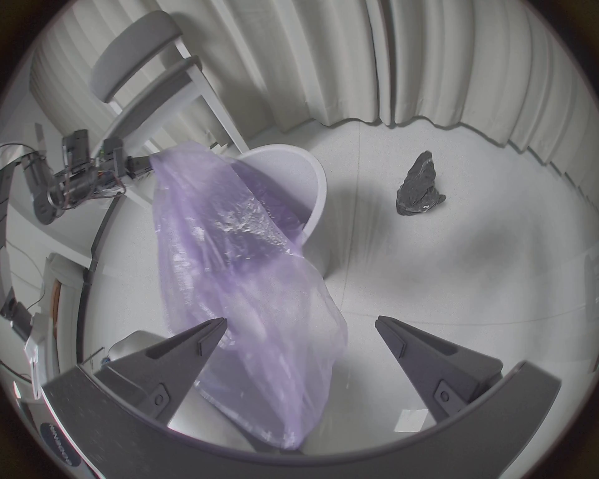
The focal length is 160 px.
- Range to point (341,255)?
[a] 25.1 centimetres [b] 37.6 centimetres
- [b]
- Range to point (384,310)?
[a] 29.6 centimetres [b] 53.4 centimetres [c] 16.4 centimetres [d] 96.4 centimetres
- [a]
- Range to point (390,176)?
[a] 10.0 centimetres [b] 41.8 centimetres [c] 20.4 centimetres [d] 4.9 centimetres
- [b]
